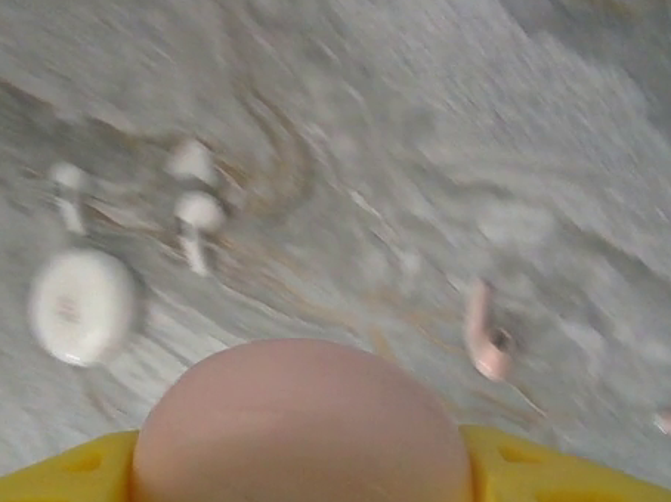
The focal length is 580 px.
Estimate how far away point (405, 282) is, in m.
0.206
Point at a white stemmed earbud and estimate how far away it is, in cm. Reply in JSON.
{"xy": [198, 213], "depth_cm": 23.2}
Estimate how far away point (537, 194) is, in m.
0.192
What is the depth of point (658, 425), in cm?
17.0
